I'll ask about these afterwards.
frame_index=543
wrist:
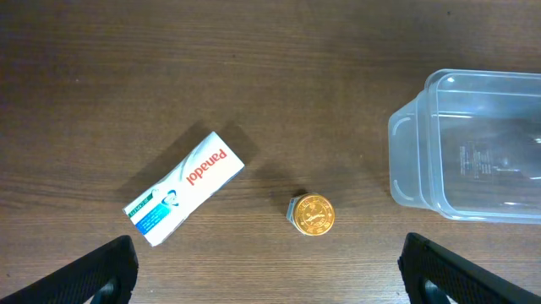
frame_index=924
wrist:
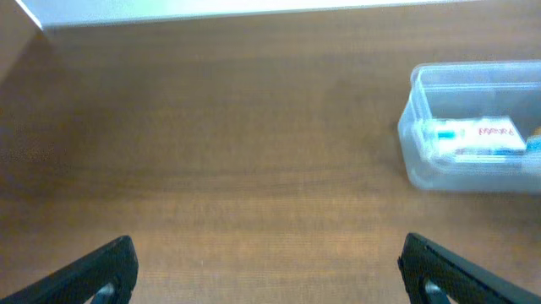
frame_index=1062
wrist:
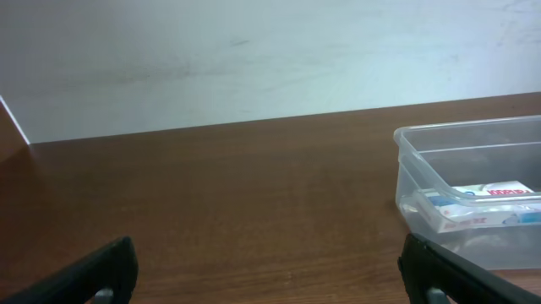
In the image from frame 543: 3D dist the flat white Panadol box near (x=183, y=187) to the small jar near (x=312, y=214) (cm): 13.0
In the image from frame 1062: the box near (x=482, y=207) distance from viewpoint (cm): 21.9
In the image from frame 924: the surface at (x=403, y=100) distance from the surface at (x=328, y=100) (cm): 11.9
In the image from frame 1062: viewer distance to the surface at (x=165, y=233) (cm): 34.6
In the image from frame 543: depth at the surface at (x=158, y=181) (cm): 28.0
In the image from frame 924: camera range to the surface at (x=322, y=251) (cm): 32.8
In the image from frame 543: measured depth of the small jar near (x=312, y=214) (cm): 26.2
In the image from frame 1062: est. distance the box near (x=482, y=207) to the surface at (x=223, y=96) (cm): 50.0
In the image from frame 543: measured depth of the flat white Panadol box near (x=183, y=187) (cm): 27.6
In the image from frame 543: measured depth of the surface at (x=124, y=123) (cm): 31.6
